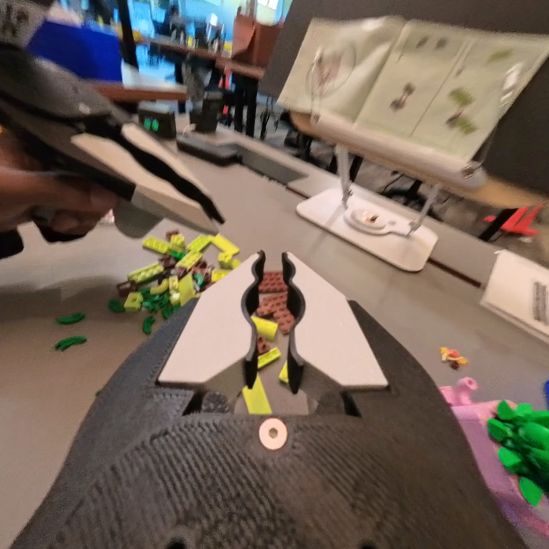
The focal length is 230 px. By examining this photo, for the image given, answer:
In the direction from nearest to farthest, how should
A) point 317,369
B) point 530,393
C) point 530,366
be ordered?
point 317,369
point 530,393
point 530,366

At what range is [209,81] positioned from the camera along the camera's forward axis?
3022mm

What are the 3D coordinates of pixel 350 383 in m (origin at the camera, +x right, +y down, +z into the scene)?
(0.021, 0.030, 0.064)

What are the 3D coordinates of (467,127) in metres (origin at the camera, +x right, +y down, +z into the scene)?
(0.195, -0.149, 0.233)

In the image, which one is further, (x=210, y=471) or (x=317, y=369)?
(x=317, y=369)

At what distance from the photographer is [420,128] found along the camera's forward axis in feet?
0.831

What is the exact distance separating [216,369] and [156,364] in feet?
0.060

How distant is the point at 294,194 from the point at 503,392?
0.404 metres

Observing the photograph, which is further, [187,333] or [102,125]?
[102,125]

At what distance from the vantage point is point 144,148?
175 mm

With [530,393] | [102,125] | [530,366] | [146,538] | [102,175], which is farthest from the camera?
[530,366]

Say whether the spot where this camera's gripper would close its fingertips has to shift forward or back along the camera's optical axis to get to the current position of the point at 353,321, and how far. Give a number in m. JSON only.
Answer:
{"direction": "back", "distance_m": 0.069}

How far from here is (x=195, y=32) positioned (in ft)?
6.834

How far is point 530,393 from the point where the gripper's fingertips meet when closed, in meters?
0.284

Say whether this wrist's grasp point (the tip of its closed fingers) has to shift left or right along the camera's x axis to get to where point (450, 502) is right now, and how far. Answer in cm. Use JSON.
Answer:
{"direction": "right", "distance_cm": 3.1}

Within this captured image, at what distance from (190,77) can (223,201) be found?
135.00 inches

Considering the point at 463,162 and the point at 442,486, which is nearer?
the point at 442,486

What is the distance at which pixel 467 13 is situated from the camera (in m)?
0.224

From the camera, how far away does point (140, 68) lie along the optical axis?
442.4 cm

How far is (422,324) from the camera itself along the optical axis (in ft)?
0.865

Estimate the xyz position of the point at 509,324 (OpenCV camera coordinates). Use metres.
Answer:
(0.292, 0.062, 0.287)

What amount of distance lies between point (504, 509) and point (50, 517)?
22.3 cm

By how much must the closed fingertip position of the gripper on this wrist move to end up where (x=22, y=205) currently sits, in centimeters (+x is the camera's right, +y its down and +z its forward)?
(-16.8, -3.1, 0.0)

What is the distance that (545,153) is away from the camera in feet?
0.672

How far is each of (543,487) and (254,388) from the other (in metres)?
0.169

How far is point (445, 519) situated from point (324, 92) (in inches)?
15.35

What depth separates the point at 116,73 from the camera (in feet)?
2.112
